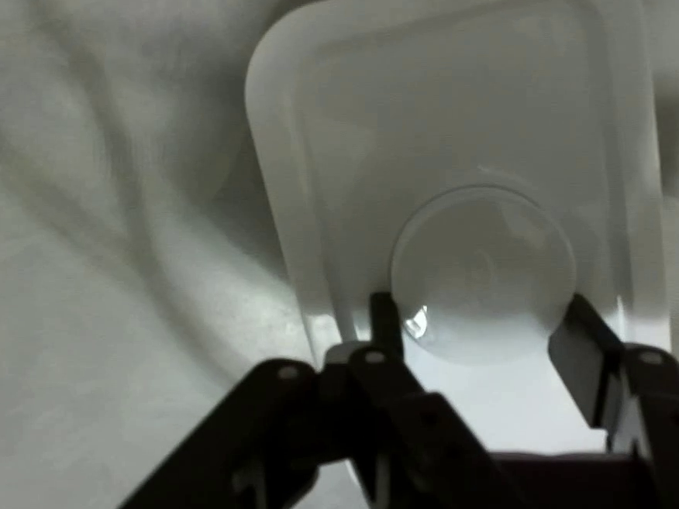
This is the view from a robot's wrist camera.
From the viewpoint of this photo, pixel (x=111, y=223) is 190 mm away.
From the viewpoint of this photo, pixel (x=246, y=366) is 205 mm away.
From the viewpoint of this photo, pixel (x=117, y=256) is 193 mm away.
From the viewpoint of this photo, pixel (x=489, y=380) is 178 mm away.
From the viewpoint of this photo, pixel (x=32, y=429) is 209 mm away.
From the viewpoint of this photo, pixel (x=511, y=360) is 159 mm away.
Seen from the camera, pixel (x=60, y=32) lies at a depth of 174 mm.
